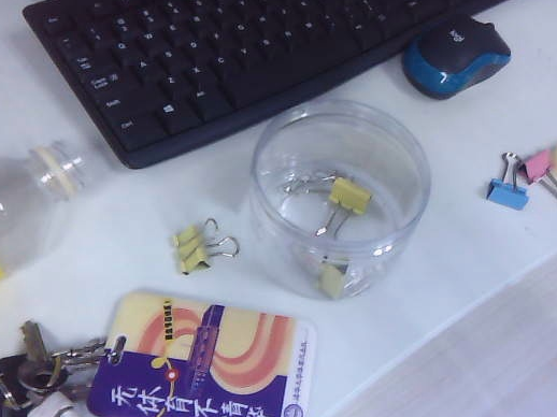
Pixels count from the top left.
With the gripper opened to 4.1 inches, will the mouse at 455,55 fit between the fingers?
Yes.
